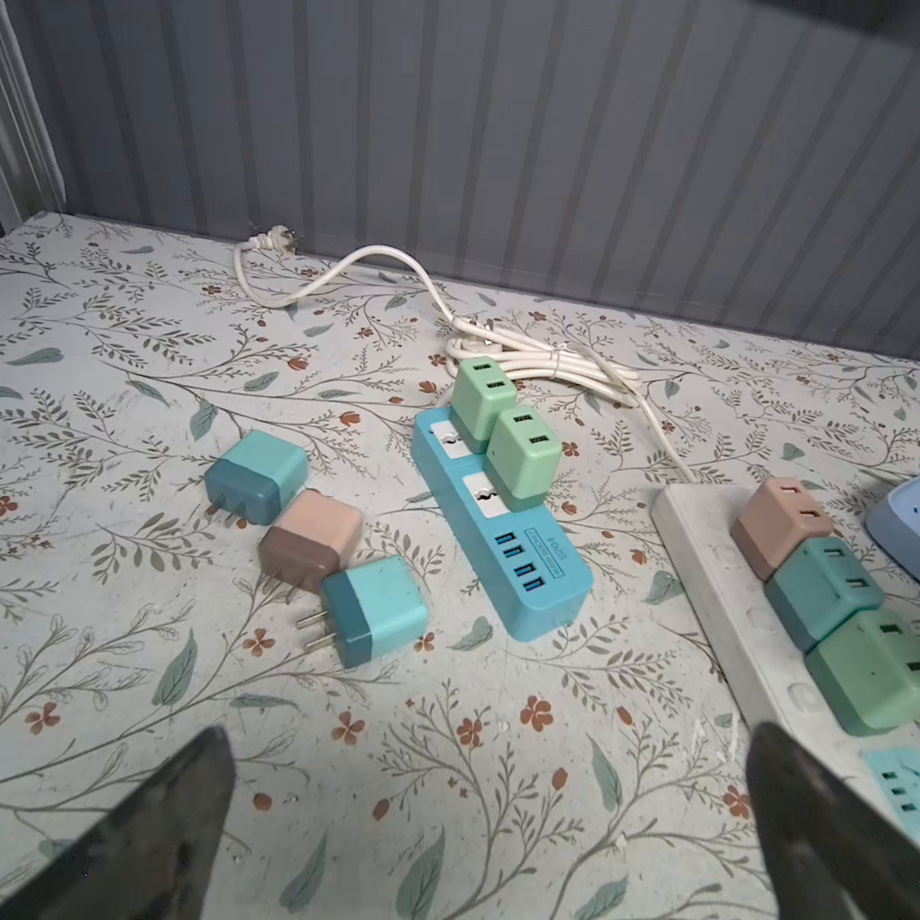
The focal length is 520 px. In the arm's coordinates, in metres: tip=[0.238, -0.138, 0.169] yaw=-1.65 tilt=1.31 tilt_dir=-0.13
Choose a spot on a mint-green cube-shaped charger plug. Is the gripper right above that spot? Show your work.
Mint-green cube-shaped charger plug: at (878, 675)
Spot straight below the gripper: below the picture
Error right in the picture ≈ 0.204 m
Error up in the picture ≈ 0.077 m
Picture right, in the arm's axes = (cos(yaw), sin(yaw)) = (cos(-1.65), sin(-1.65)) = (-0.079, -0.997)
Picture up, in the arm's axes = (-sin(yaw), cos(yaw)) = (0.997, -0.079)
Move = error right · picture right + error up · picture up = 0.204 · (-0.079, -0.997) + 0.077 · (0.997, -0.079) = (0.061, -0.209) m
New position = tip + move = (0.238, -0.138) + (0.061, -0.209) = (0.299, -0.347) m
Distance to move = √(0.061² + (-0.209)²) = 0.218 m
Lined up (within 0.02 m)? 0.218 ≥ 0.02, so no
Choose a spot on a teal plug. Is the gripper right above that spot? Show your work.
Teal plug: at (372, 596)
Spot straight below the gripper: below the picture
Error right in the picture ≈ -0.031 m
Error up in the picture ≈ 0.117 m
Picture right, in the arm's axes = (cos(yaw), sin(yaw)) = (cos(-1.65), sin(-1.65)) = (-0.079, -0.997)
Picture up, in the arm's axes = (-sin(yaw), cos(yaw)) = (0.997, -0.079)
Move = error right · picture right + error up · picture up = -0.031 · (-0.079, -0.997) + 0.117 · (0.997, -0.079) = (0.119, 0.022) m
New position = tip + move = (0.238, -0.138) + (0.119, 0.022) = (0.357, -0.116) m
Distance to move = √(0.119² + 0.022²) = 0.121 m
Lined up (within 0.02 m)? 0.121 ≥ 0.02, so no
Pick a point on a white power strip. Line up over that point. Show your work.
White power strip: at (694, 512)
Spot straight below the gripper: below the picture
Error right in the picture ≈ 0.167 m
Error up in the picture ≈ 0.197 m
Picture right, in the arm's axes = (cos(yaw), sin(yaw)) = (cos(-1.65), sin(-1.65)) = (-0.079, -0.997)
Picture up, in the arm's axes = (-sin(yaw), cos(yaw)) = (0.997, -0.079)
Move = error right · picture right + error up · picture up = 0.167 · (-0.079, -0.997) + 0.197 · (0.997, -0.079) = (0.183, -0.182) m
New position = tip + move = (0.238, -0.138) + (0.183, -0.182) = (0.421, -0.320) m
Distance to move = √(0.183² + (-0.182)²) = 0.258 m
Lined up before the move (within 0.02 m)? 0.258 ≥ 0.02, so no
